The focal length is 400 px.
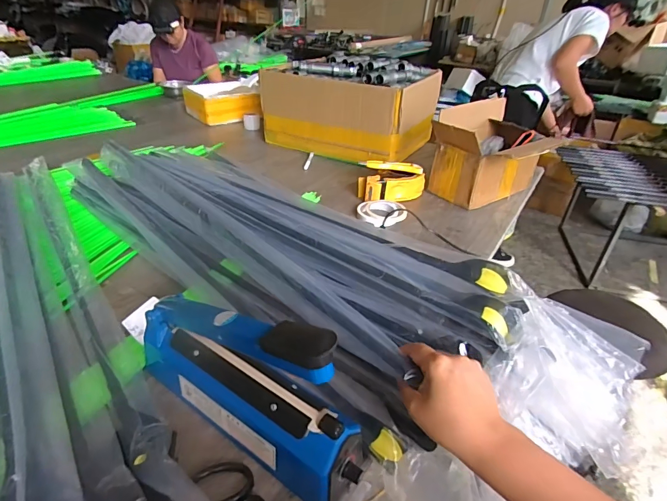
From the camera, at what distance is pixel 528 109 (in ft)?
5.31

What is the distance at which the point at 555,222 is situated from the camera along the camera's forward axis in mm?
2090

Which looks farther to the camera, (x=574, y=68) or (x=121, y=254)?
(x=574, y=68)

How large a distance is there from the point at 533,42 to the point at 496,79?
7.10 inches

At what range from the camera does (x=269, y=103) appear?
1.18 meters

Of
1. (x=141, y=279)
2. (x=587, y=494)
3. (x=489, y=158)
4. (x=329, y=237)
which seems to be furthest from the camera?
(x=489, y=158)

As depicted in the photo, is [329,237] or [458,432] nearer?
[458,432]

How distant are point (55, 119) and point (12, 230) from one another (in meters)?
0.84

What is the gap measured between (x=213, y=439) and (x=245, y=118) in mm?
1163

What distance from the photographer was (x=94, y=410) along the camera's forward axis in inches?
17.25

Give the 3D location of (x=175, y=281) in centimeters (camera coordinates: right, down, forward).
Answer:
(-26.0, 5.1, 64.9)

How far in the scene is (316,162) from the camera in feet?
3.74

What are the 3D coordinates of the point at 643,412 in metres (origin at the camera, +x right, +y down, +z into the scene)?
(0.979, 0.512, 1.248)

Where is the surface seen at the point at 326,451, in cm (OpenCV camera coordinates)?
(-0.7, 18.8, 36.9)

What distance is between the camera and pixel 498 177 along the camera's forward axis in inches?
35.77

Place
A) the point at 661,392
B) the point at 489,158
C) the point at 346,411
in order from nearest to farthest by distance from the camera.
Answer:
the point at 346,411 < the point at 489,158 < the point at 661,392

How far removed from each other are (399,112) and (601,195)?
1027 millimetres

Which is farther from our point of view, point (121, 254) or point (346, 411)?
point (121, 254)

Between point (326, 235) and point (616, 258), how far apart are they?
6.087ft

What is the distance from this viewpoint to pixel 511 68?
1.62m

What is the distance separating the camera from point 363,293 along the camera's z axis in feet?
1.73

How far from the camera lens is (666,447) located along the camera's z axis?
114.8 cm

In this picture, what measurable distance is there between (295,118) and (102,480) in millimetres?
1003
